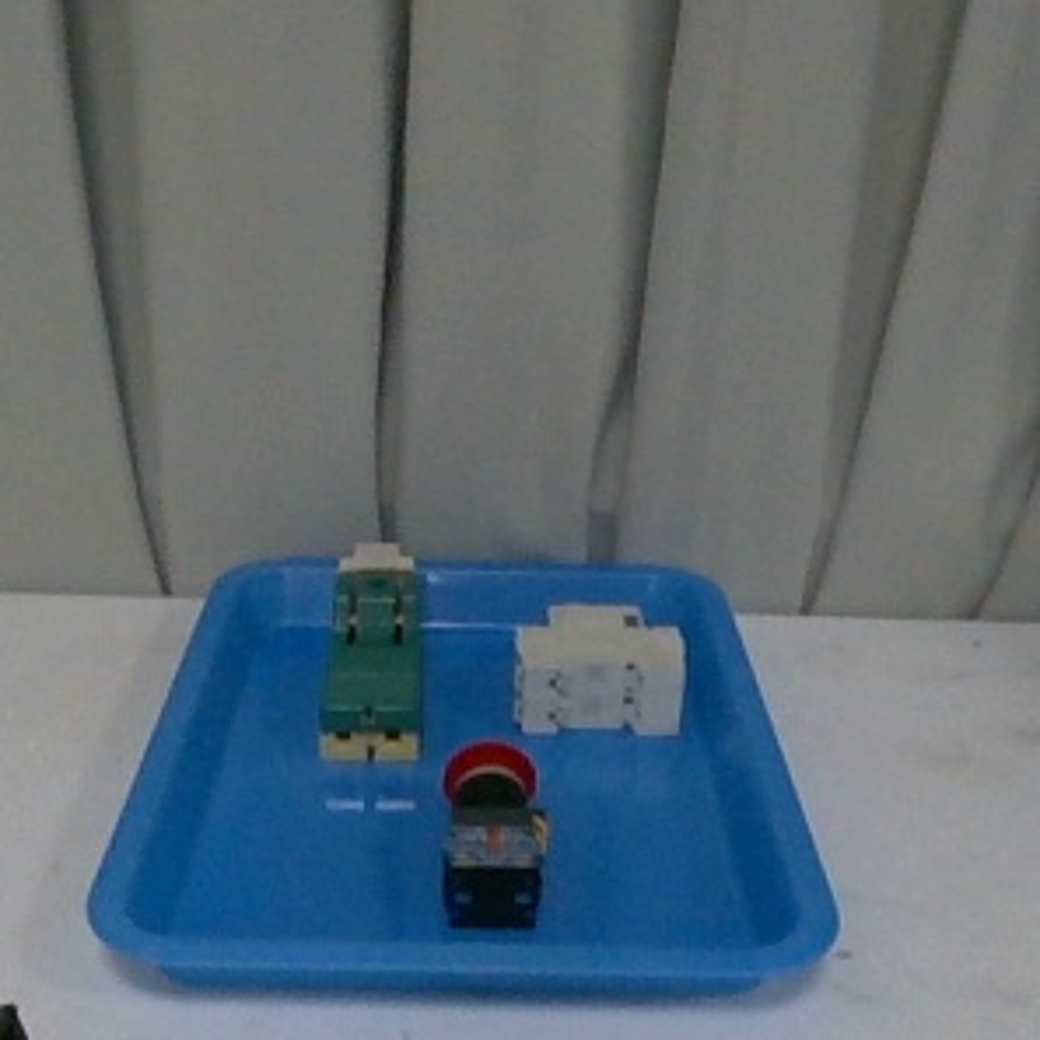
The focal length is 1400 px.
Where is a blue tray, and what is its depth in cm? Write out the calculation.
Position in the image: (267, 866)
Edge pixels: (141, 769), (789, 785)
Size in the image = sqrt((789 - 141)^2 + (785 - 769)^2) = 648 px
Real size ≈ 25.8 cm
Distance = focal length * real size / size in the image = 1400 * 25.8 / 648 = 55.7 cm
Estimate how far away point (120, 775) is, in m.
0.612
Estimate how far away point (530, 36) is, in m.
0.584
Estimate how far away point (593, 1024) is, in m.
0.483
